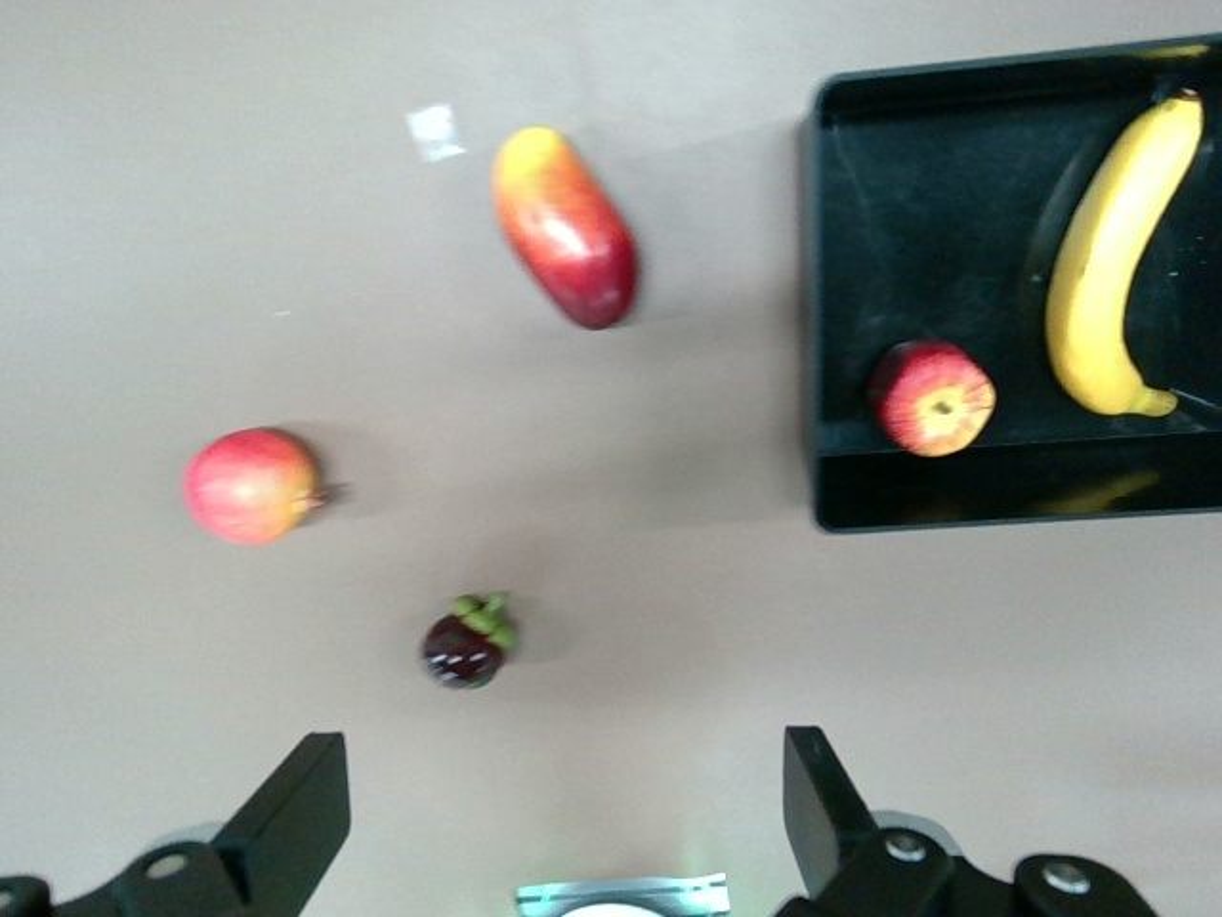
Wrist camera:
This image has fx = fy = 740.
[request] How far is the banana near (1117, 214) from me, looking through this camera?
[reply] 41.4 cm.
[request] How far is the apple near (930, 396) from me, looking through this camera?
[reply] 43.3 cm.
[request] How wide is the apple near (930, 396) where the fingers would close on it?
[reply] Maybe 7.4 cm.
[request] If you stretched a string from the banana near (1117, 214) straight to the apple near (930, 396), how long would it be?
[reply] The distance is about 14.2 cm.
